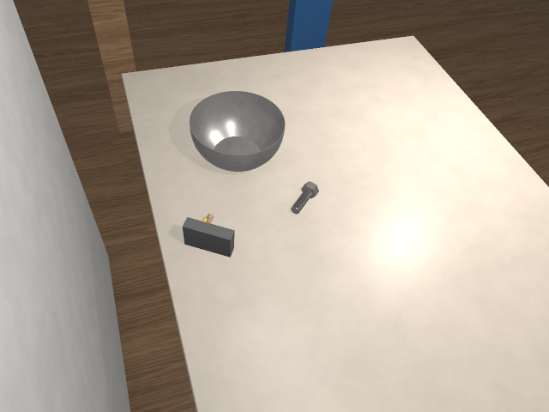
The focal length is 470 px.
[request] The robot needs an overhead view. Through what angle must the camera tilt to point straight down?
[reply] 39°
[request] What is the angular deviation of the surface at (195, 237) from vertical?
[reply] 0°
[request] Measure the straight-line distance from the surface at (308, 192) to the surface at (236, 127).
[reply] 0.258 m
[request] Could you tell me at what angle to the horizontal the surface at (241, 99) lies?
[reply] 85°
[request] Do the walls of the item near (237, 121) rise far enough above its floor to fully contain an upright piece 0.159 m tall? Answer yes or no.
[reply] No
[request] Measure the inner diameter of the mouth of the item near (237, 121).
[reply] 0.204 m
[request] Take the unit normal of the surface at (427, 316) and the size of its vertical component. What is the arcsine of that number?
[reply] 90°
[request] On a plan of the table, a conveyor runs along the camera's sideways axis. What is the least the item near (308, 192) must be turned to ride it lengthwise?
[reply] 59°
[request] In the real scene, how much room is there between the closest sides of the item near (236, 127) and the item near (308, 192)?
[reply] 0.093 m
